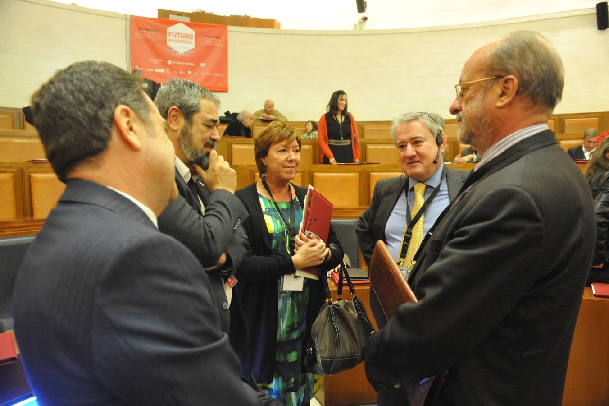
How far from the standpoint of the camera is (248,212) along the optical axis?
1798 millimetres

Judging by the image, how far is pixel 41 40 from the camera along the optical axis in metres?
6.91

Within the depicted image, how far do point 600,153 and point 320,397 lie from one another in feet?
7.67

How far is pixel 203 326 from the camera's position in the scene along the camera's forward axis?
57 cm

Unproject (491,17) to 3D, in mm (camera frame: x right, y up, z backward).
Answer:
(3545, 3502, -7805)

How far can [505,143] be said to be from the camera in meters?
0.99

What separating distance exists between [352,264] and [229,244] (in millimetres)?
1787

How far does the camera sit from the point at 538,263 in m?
0.83

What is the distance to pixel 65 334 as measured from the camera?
1.73ft

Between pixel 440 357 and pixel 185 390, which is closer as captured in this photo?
pixel 185 390

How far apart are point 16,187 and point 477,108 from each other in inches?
126

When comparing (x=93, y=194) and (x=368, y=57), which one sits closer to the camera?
(x=93, y=194)

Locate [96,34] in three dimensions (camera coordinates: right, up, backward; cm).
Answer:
(-366, 296, -723)

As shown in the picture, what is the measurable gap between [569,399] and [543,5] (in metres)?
7.73

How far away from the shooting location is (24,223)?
236 cm

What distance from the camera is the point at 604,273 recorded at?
94.5 inches

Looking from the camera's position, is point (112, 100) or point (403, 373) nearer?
point (112, 100)

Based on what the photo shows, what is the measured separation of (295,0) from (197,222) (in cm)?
858

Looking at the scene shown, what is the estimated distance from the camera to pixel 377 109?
8.15 m

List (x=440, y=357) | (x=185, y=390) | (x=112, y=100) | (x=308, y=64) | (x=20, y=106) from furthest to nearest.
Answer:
(x=308, y=64) → (x=20, y=106) → (x=440, y=357) → (x=112, y=100) → (x=185, y=390)

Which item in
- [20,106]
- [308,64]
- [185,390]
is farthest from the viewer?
[308,64]

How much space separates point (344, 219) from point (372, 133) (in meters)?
4.58

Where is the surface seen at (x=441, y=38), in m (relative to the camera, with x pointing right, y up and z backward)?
(2.60, 3.12, -7.80)
